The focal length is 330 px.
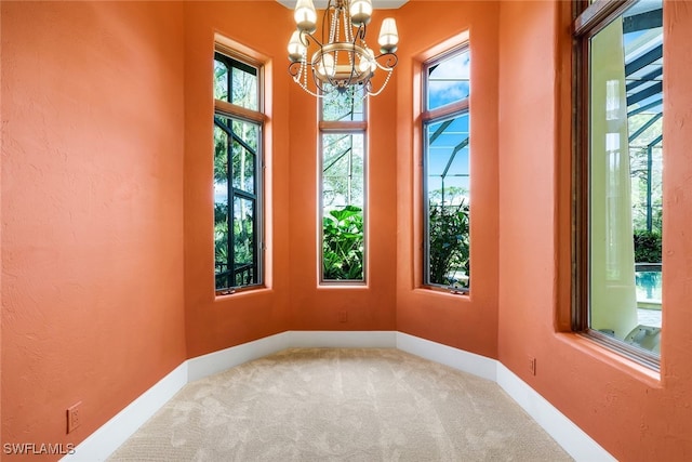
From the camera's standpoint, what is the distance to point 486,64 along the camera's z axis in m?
2.85

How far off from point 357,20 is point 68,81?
1.55m

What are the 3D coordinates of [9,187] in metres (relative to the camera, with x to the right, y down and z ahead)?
(-1.45, -0.19, 1.42)

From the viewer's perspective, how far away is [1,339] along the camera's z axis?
1.38 m

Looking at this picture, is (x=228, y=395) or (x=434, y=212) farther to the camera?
(x=434, y=212)

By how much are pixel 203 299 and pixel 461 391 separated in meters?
2.29

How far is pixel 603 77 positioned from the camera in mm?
2000

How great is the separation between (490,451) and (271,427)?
1.35 m

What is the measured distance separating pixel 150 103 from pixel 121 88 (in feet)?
0.93

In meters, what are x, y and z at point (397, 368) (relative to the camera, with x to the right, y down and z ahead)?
(0.48, 1.28, 3.07)

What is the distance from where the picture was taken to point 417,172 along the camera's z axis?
11.4 ft

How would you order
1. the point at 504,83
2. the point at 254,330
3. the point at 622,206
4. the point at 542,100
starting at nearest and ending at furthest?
the point at 622,206 → the point at 542,100 → the point at 504,83 → the point at 254,330

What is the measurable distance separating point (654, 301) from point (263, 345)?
305 centimetres

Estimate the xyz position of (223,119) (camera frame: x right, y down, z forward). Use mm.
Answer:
(-1178, -1069, 3148)

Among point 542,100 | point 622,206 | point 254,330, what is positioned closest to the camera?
point 622,206

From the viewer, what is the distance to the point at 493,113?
9.24 feet

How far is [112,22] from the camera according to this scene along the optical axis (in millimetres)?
2016

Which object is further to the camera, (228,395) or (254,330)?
(254,330)

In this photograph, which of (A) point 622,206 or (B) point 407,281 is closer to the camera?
(A) point 622,206

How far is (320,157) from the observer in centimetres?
373

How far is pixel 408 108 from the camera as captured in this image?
3.46 meters

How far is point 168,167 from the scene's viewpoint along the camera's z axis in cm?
256

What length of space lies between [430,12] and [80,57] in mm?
2971
